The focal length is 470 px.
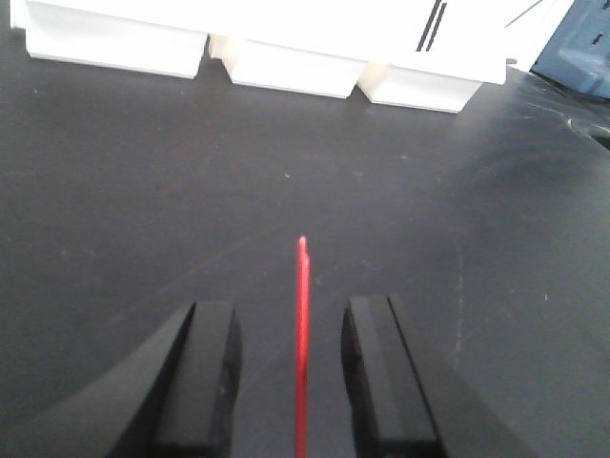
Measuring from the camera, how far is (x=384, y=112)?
494 mm

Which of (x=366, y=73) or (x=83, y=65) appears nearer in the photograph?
(x=83, y=65)

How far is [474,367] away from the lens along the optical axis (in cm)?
26.0

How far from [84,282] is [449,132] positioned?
0.410 meters

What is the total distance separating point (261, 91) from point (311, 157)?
10.3 cm

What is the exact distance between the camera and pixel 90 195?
0.873ft

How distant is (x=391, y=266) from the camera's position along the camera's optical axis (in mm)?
304

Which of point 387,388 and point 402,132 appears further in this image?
point 402,132

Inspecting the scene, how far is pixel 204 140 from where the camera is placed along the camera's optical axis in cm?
34.4

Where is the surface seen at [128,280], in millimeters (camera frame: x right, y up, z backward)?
(-81, -35, -230)

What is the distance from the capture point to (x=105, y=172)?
0.285m

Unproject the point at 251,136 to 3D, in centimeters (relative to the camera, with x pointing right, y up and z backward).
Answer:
(-3.4, 5.7, -37.0)

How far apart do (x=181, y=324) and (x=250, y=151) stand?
26.6cm

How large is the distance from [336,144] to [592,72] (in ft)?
1.986

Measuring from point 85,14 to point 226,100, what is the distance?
0.394 ft

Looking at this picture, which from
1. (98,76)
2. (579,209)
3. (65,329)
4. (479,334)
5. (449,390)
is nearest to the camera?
(449,390)

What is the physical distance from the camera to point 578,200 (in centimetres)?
48.1

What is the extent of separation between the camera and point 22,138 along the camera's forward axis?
0.284 meters

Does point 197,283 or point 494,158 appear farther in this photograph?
point 494,158

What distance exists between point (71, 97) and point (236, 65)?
143 mm

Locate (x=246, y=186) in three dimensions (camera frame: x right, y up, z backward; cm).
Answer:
(-3.2, 1.5, -32.0)

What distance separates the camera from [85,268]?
22.8cm

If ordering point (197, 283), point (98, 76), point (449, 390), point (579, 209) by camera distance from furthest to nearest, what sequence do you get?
1. point (579, 209)
2. point (98, 76)
3. point (197, 283)
4. point (449, 390)
